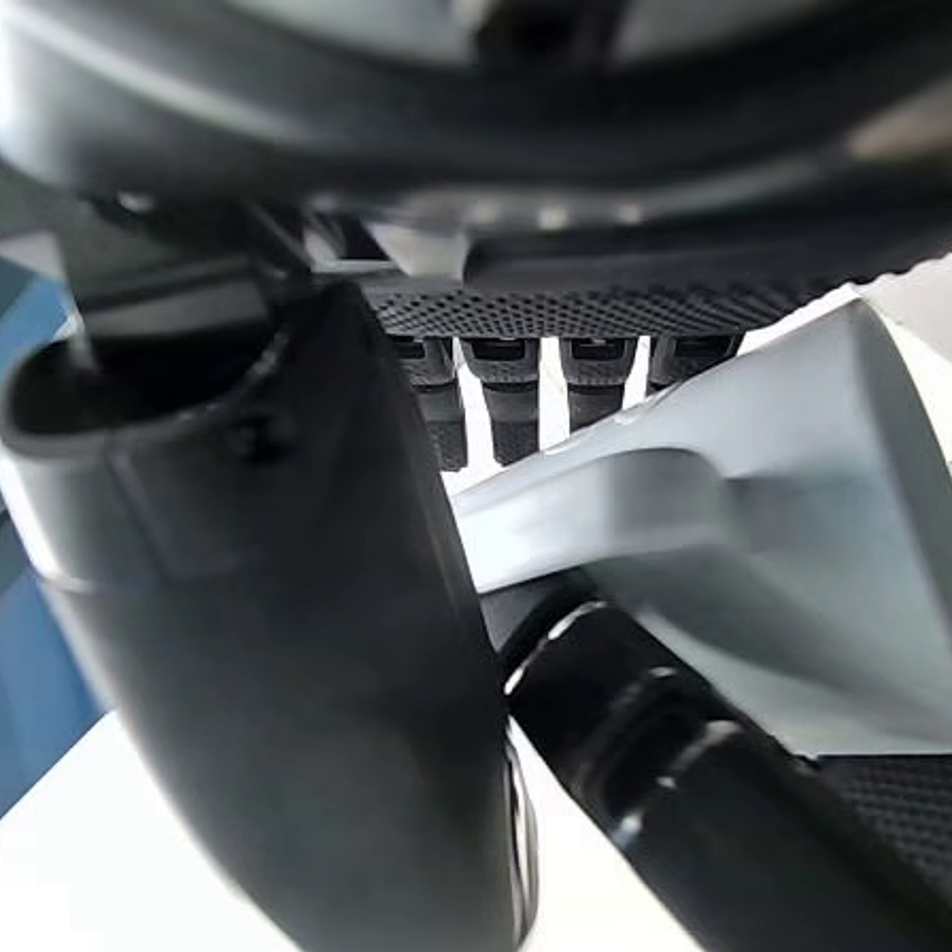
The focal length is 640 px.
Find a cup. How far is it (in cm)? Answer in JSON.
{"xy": [785, 559], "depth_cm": 8.2}
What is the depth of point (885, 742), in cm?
9.2
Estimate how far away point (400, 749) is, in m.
0.061
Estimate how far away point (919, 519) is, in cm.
7.8
